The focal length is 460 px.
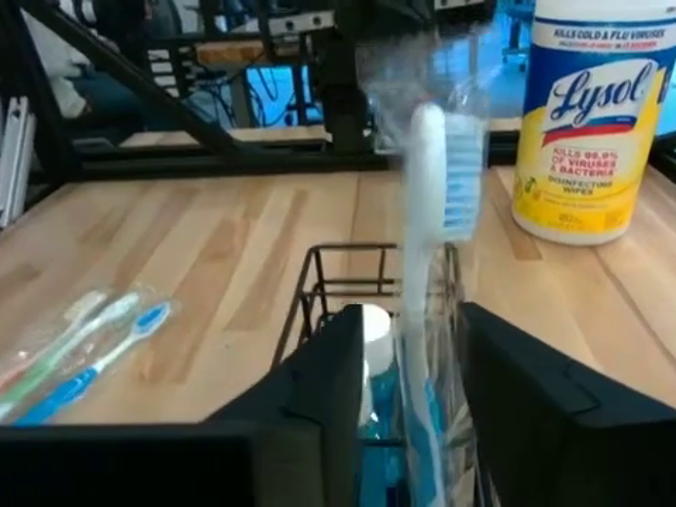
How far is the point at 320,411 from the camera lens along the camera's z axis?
0.200 feet

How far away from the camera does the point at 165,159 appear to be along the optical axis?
1.952ft

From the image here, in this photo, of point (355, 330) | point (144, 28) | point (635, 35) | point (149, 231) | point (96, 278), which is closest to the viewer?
point (355, 330)

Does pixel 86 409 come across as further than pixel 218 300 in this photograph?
No

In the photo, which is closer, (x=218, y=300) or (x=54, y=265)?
(x=218, y=300)

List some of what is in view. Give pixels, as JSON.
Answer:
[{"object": "wrapped toothbrush", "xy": [428, 211]}]

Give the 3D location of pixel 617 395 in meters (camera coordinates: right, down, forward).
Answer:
(0.039, 0.020, 0.062)

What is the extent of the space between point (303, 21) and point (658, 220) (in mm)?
359

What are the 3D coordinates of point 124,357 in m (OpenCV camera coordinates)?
(-0.146, 0.071, 0.329)

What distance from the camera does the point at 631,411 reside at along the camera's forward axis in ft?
0.188

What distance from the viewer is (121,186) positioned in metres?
0.578

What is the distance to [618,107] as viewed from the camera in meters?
0.317

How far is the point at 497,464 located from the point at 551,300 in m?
0.283

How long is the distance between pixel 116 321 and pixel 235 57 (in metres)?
1.292

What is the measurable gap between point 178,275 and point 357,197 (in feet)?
0.655

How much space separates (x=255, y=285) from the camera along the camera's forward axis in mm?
386

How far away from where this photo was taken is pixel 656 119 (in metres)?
0.334

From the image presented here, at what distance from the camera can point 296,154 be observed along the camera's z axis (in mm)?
568
